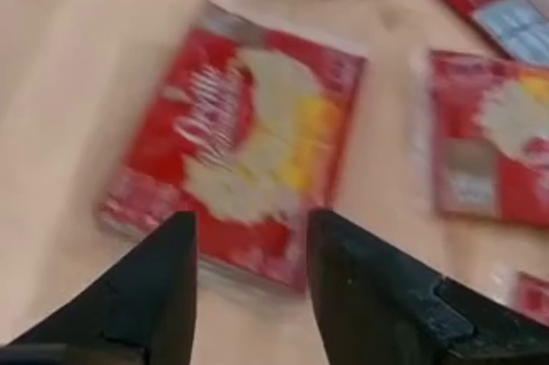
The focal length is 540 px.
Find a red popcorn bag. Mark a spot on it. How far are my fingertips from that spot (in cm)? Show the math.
Where the fingertips would meet: pixel (253, 237), depth ~ 11.0 cm
Red popcorn bag: pixel (235, 153), depth ~ 27.3 cm
Ahead = object depth - fingertip depth = 27.3 - 11.0 = 16.3 cm
Right of the fingertips ~ 0.6 cm
Down from the fingertips ~ -1.4 cm
Total distance = sqrt(ahead**2 + right**2 + down**2) = sqrt(16.3**2 + 0.6**2 + (-1.4)**2) = 16.4 cm
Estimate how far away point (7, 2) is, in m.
0.334
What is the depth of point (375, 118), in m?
0.309
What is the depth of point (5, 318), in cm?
22.8
